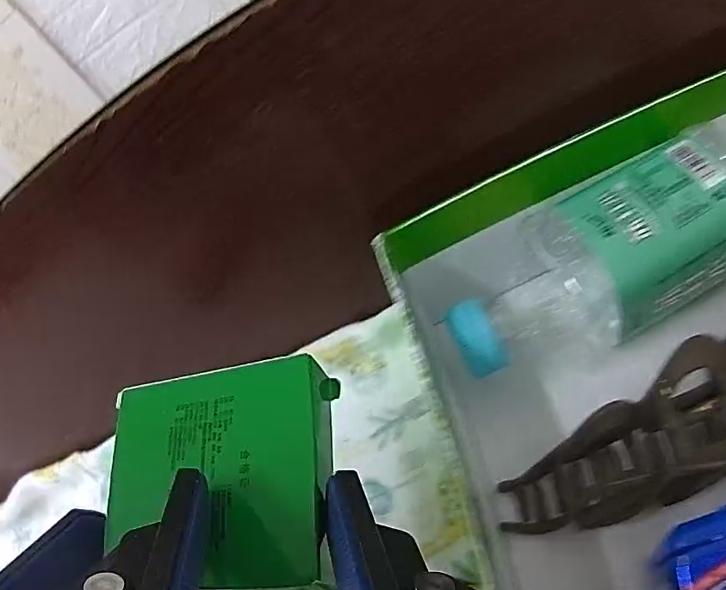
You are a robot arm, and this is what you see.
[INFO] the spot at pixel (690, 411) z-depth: 14.1 cm
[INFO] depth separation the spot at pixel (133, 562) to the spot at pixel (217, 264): 13.5 cm
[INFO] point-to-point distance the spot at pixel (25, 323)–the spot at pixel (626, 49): 29.1 cm
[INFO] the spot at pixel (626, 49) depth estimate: 18.7 cm
